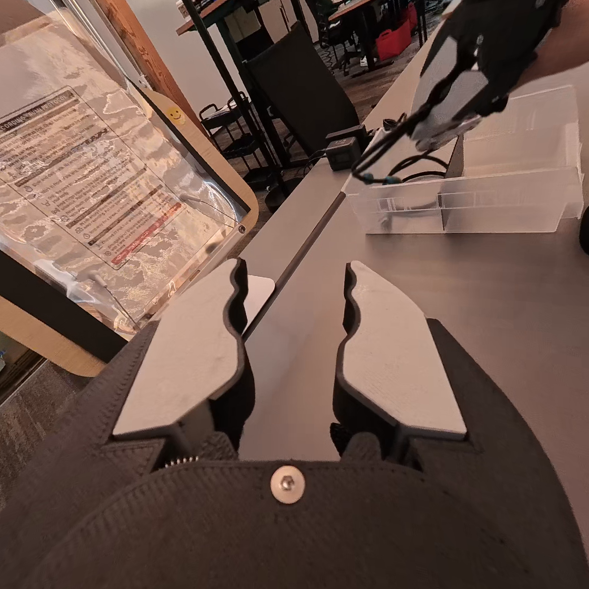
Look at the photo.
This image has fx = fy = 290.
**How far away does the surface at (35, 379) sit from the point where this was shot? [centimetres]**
215.3 cm

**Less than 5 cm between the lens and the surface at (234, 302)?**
no

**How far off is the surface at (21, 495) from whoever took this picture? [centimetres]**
5.4 cm

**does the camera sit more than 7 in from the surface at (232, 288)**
no

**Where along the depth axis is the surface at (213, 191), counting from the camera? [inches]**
16.7 in

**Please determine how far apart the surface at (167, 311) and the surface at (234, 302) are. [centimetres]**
2.2 cm

